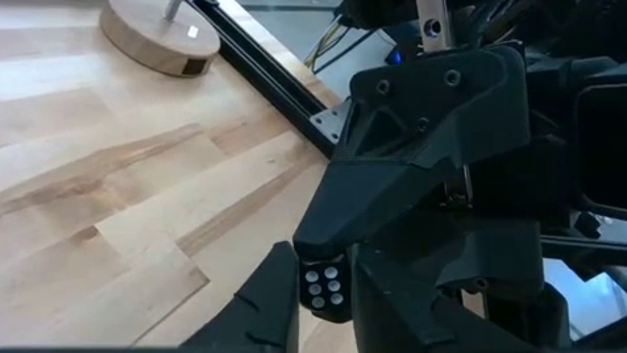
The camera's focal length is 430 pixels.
Query: What's the camera's distance to the spot at pixel <45, 204>? Report lengths in m. Leave out the unit.
Result: 0.289
Query: Depth-wise, which is further back, the spot at pixel <167, 208> or the spot at pixel <511, 178>?
Result: spot at pixel <167, 208>
Query: camera to the spot at pixel <493, 59> distance pls
Report lengths in m. Leave out the unit.
Result: 0.123
Query: camera to the spot at pixel <452, 253> distance pls
Report lengths in m. Leave out the unit.
Result: 0.134
Query: need distance the spot at pixel <493, 59> to the spot at pixel <45, 204>
Report lengths in m. Leave out the unit.
Result: 0.297
Query: I'm wondering how far the spot at pixel <444, 163> is from the spot at pixel <167, 208>. Report lengths in m. Leave out the unit.
Result: 0.282
